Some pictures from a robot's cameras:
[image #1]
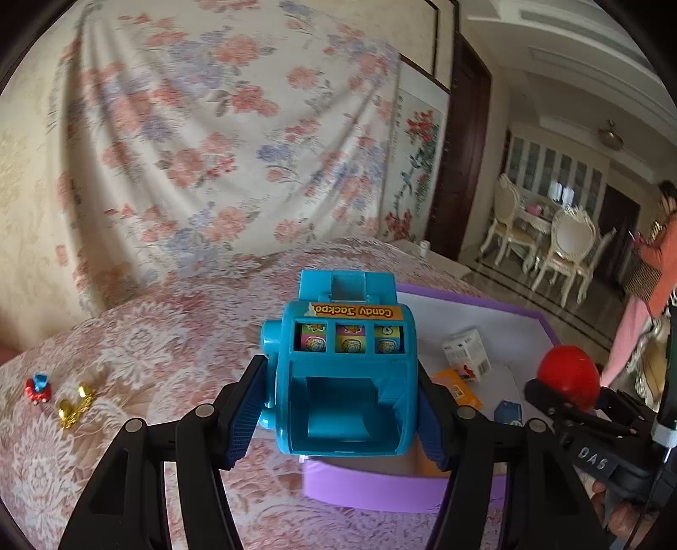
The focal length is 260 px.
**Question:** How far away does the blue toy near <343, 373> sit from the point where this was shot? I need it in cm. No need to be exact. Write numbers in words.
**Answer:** Nine centimetres

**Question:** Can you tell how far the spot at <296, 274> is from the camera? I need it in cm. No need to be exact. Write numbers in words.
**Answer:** Fifty-six centimetres

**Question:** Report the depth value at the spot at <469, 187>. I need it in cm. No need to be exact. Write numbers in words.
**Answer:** Two hundred twenty-one centimetres

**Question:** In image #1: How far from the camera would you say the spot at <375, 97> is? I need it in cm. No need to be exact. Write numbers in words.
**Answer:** Eighty-three centimetres

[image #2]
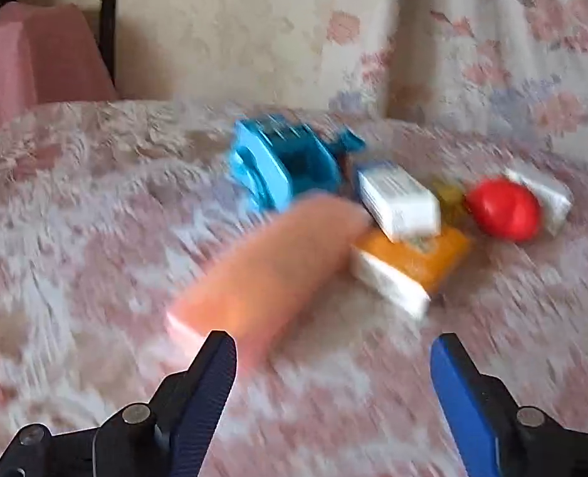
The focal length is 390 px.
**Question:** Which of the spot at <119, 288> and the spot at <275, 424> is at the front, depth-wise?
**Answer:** The spot at <275, 424>

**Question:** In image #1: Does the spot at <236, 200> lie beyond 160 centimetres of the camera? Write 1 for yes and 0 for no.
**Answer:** 0

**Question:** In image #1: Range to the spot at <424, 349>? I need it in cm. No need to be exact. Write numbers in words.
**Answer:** Thirty-seven centimetres

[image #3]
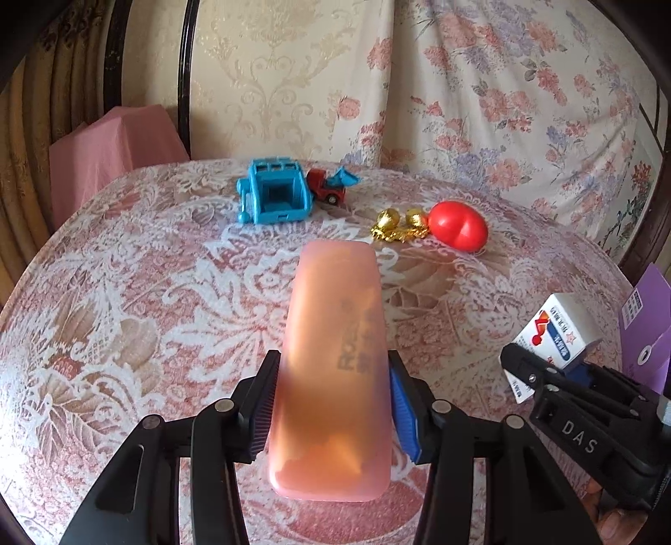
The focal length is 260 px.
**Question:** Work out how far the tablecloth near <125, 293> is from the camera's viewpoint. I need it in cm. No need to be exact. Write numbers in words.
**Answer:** Sixteen centimetres

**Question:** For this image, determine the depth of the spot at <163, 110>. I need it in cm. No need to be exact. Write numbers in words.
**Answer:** Forty-eight centimetres

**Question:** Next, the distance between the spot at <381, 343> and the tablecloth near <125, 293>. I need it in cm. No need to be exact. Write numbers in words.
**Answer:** Nineteen centimetres

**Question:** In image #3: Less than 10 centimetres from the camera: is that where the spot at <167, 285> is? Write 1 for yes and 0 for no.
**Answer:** 0

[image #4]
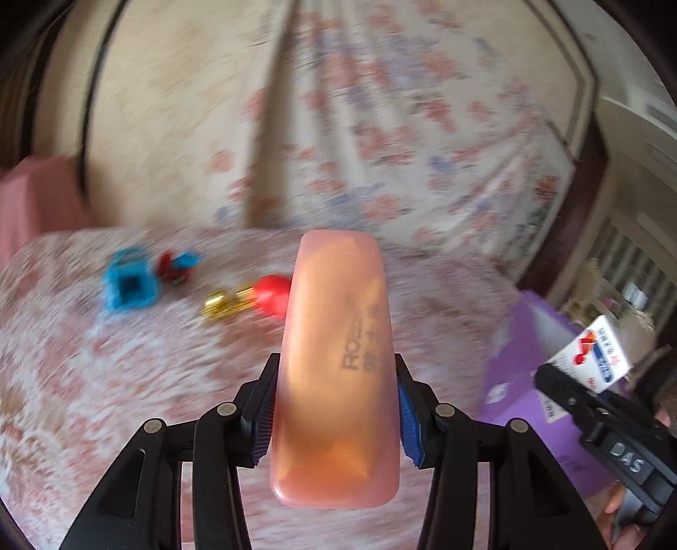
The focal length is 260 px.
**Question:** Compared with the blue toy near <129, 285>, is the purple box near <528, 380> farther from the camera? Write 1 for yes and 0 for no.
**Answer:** 0

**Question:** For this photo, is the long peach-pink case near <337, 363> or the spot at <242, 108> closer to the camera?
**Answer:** The long peach-pink case near <337, 363>

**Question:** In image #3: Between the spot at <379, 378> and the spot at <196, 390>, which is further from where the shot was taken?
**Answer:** The spot at <196, 390>

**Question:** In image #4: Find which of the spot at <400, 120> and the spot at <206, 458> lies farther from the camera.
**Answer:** The spot at <400, 120>

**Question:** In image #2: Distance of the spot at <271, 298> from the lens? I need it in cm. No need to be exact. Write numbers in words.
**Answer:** Nineteen centimetres

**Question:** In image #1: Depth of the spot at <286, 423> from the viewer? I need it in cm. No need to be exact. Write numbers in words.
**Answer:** Nine centimetres

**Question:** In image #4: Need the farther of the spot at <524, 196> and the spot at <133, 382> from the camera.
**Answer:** The spot at <524, 196>

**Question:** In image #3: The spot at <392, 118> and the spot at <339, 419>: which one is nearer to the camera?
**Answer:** The spot at <339, 419>

